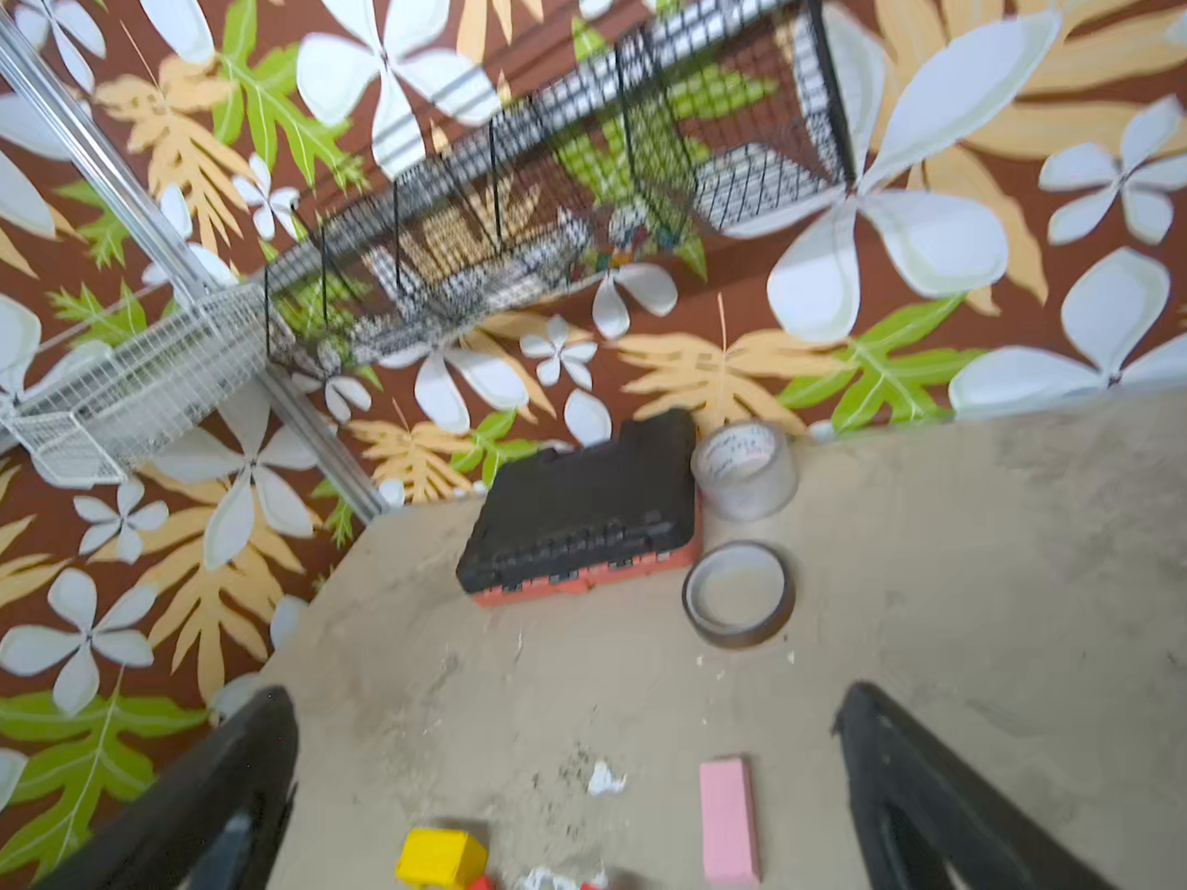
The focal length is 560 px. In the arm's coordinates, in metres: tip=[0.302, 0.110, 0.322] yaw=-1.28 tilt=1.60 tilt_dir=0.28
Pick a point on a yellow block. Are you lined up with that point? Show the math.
Yellow block: pixel (446, 858)
Where the gripper would land if lowered straight down: below the picture
Offset right in the picture ~ -0.240 m
Offset up in the picture ~ 0.170 m
Picture right, in the arm's axes = (cos(yaw), sin(yaw)) = (cos(-1.28), sin(-1.28)) = (0.287, -0.958)
Picture up, in the arm's axes = (-sin(yaw), cos(yaw)) = (0.958, 0.287)
Move = offset right * picture right + offset up * picture up = -0.240 * (0.287, -0.958) + 0.170 * (0.958, 0.287) = (0.094, 0.279) m
New position = tip + move = (0.302, 0.110) + (0.094, 0.279) = (0.396, 0.389) m
Length of the move = sqrt(0.094**2 + 0.279**2) = 0.294 m
Lined up (within 0.02 m)? 0.294 >= 0.02, so no
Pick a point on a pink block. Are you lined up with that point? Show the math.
Pink block: pixel (723, 775)
Where the gripper would land if lowered straight down: below the picture
Offset right in the picture ~ -0.033 m
Offset up in the picture ~ 0.171 m
Picture right, in the arm's axes = (cos(yaw), sin(yaw)) = (cos(-1.28), sin(-1.28)) = (0.287, -0.958)
Picture up, in the arm's axes = (-sin(yaw), cos(yaw)) = (0.958, 0.287)
Move = offset right * picture right + offset up * picture up = -0.033 * (0.287, -0.958) + 0.171 * (0.958, 0.287) = (0.154, 0.081) m
New position = tip + move = (0.302, 0.110) + (0.154, 0.081) = (0.456, 0.191) m
Length of the move = sqrt(0.154**2 + 0.081**2) = 0.174 m
Lined up (within 0.02 m)? 0.174 >= 0.02, so no
